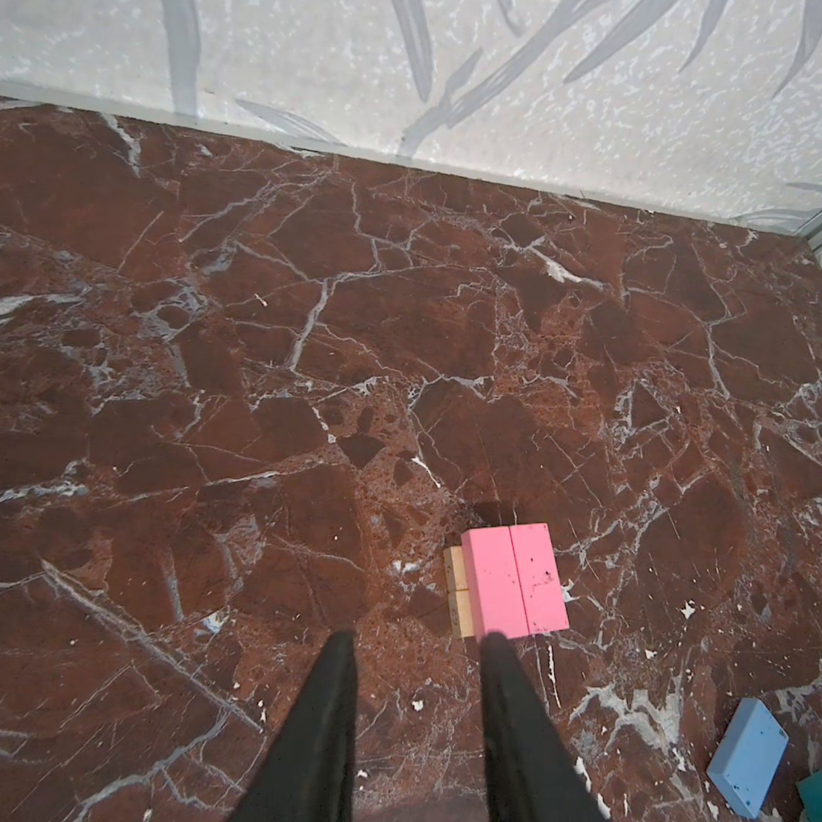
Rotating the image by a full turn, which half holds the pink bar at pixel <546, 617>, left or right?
right
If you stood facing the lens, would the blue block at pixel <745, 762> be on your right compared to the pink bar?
no
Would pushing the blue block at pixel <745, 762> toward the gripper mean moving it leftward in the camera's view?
yes
